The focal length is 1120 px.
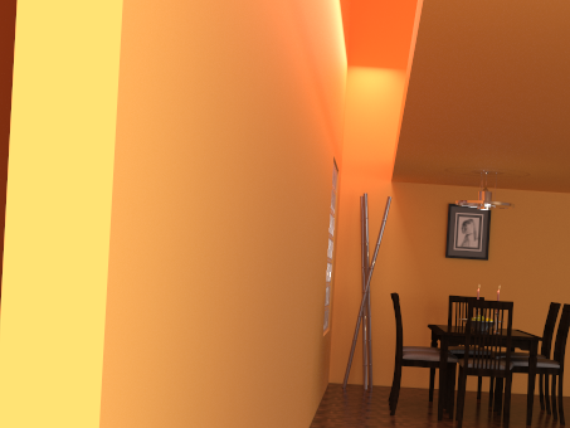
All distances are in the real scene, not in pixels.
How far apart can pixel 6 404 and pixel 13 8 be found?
6274 millimetres

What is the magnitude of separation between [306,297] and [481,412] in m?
2.70

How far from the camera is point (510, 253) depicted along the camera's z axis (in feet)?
30.3

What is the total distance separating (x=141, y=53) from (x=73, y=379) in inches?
17.4

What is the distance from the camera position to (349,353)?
9304 millimetres

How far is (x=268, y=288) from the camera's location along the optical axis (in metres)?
3.49

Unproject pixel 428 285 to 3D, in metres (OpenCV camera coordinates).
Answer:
(1.20, 0.59, 9.28)

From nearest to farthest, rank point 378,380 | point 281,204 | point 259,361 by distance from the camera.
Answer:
point 259,361 < point 281,204 < point 378,380

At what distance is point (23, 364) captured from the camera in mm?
1397

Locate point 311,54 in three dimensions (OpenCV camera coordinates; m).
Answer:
(0.12, -0.68, 4.87)

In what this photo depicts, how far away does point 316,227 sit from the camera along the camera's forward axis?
19.8 ft

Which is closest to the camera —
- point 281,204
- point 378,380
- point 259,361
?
point 259,361

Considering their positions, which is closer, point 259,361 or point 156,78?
point 156,78

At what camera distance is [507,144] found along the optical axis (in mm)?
6415

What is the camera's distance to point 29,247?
1.40 meters

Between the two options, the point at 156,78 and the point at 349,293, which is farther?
the point at 349,293

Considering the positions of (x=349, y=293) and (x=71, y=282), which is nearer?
(x=71, y=282)

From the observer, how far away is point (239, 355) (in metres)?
2.81

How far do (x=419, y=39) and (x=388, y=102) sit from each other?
5.54 metres

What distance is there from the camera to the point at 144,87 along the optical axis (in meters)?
1.55

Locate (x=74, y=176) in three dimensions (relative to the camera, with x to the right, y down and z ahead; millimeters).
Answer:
(-252, -43, 1406)

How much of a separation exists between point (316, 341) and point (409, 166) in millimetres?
1866

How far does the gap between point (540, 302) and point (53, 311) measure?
819cm
